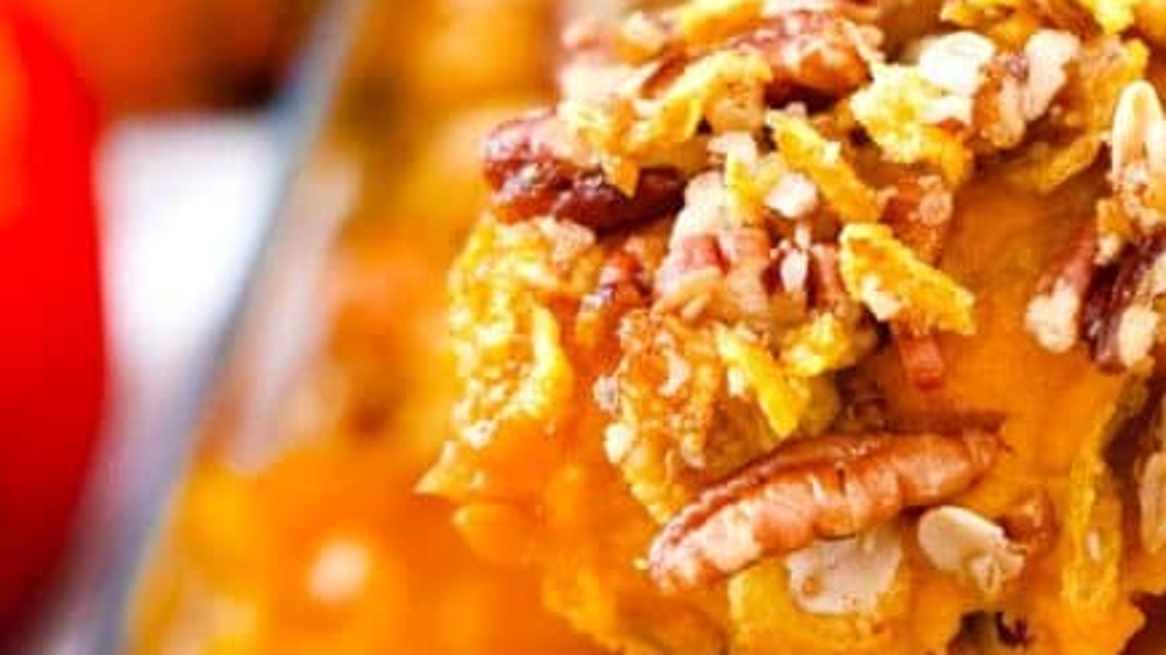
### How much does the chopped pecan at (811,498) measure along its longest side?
2.6 centimeters.

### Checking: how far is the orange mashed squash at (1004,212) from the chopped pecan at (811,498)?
2.8 centimeters.

